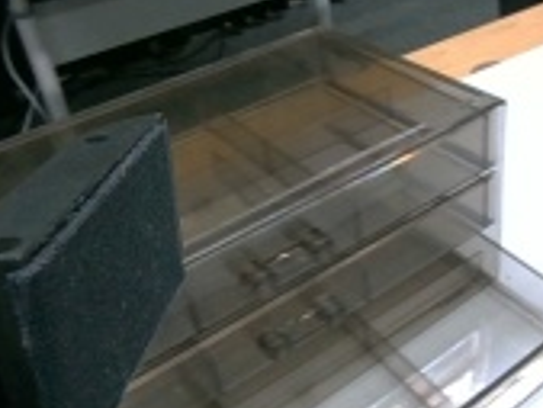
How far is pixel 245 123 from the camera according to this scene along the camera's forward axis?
1.174 ft

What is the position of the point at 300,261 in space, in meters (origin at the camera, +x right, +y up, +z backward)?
(0.011, -0.021, -0.260)

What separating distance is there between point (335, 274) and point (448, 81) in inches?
4.04

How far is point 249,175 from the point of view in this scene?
1.081 feet

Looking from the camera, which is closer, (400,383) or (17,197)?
(17,197)

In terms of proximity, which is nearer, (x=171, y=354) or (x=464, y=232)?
(x=171, y=354)

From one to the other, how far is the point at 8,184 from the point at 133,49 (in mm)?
2154

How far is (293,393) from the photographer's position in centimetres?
29.3

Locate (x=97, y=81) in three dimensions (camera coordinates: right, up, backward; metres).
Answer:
(-0.539, 0.391, -2.333)

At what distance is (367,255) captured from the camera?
0.924 feet

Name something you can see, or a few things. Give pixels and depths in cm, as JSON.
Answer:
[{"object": "box", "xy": [236, 268], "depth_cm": 24.7}]

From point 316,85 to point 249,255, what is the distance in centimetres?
15.3

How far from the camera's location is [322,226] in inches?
10.27

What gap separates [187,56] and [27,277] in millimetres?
2360

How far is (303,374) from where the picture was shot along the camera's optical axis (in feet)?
0.950

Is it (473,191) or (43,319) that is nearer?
(43,319)

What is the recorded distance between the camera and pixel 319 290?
0.901 feet

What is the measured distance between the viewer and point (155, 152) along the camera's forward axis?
3.95 inches
